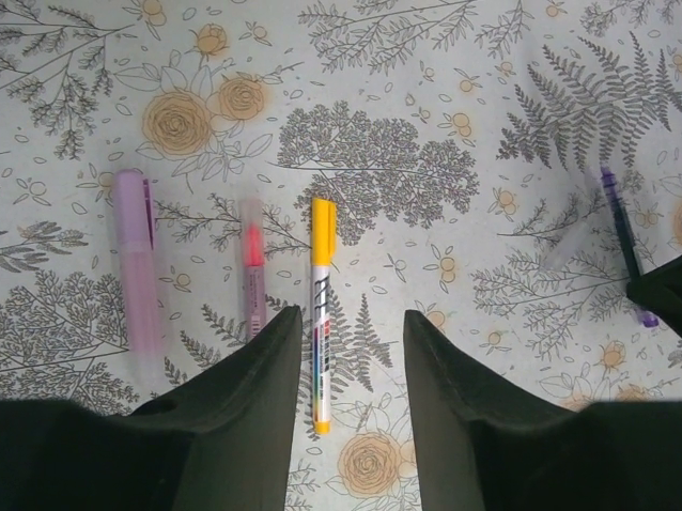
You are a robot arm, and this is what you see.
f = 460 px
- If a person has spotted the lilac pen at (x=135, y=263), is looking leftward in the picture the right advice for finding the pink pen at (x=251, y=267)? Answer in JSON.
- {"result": "no"}
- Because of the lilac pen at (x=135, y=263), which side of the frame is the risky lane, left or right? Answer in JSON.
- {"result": "left"}
